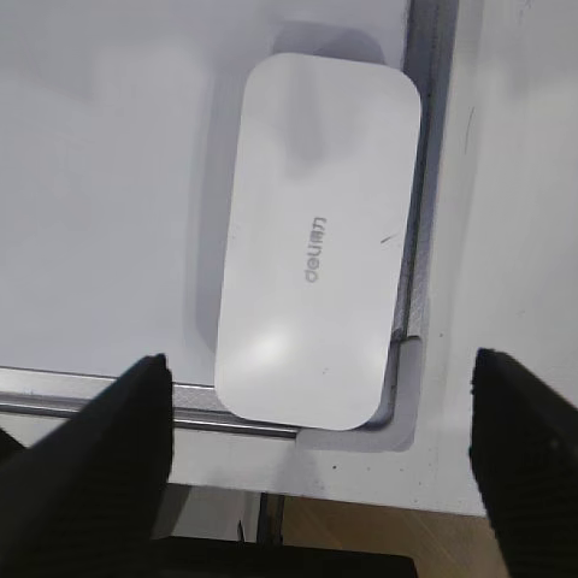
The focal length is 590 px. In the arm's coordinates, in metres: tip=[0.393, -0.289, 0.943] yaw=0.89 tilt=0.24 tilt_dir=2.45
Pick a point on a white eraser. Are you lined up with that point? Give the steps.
White eraser: pixel (317, 254)
Spot straight below the gripper: (314, 293)
Gap right in the picture ≈ 0.001 m
Gap up in the picture ≈ 0.013 m
Picture right, in the arm's axes = (cos(yaw), sin(yaw)) = (cos(0.89), sin(0.89)) = (0.629, 0.777)
Picture up, in the arm's axes = (-sin(yaw), cos(yaw)) = (-0.777, 0.629)
Move = gap right × picture right + gap up × picture up = 0.001 × (0.629, 0.777) + 0.013 × (-0.777, 0.629) = (-0.009, 0.009) m
New position = tip + move = (0.393, -0.289) + (-0.009, 0.009) = (0.384, -0.280) m
Distance to move = √((-0.009)² + 0.009²) = 0.013 m
Lined up (within 0.02 m)? 0.013 < 0.02, so yes
